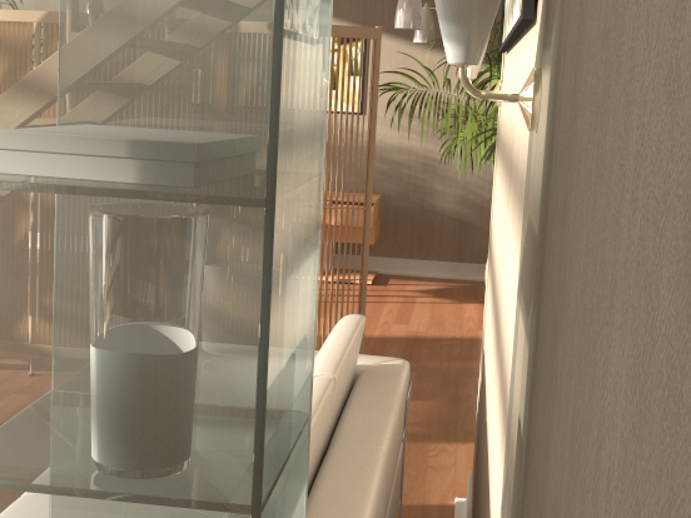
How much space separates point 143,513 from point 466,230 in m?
7.14

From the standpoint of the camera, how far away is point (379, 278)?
26.5ft

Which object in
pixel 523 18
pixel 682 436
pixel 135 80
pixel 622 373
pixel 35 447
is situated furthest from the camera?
pixel 523 18

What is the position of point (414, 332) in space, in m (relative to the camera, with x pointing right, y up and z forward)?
(0.40, -0.42, 6.40)

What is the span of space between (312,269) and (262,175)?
12.8 inches

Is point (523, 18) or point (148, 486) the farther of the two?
point (523, 18)

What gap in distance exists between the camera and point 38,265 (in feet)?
3.73

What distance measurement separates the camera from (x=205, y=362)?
113cm

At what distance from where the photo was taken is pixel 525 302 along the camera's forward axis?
140cm

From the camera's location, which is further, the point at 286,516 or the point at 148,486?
the point at 286,516

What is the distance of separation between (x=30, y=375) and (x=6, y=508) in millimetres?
149

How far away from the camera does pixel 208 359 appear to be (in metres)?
1.13

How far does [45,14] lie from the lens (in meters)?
1.09

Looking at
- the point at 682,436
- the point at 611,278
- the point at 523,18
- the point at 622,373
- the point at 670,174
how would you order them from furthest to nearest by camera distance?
the point at 523,18 → the point at 611,278 → the point at 622,373 → the point at 670,174 → the point at 682,436

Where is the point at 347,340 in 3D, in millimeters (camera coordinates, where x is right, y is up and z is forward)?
(5, -212, 2888)

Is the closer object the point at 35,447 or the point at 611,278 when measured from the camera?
the point at 611,278

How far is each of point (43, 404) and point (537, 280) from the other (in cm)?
54

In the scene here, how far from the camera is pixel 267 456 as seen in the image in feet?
3.81

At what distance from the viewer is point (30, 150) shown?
1118 mm

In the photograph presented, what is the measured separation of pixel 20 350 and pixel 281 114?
368 millimetres

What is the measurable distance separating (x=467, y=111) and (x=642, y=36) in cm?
662

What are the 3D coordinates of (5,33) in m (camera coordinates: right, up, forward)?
(-0.34, 0.23, 1.10)

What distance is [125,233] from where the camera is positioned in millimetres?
1120
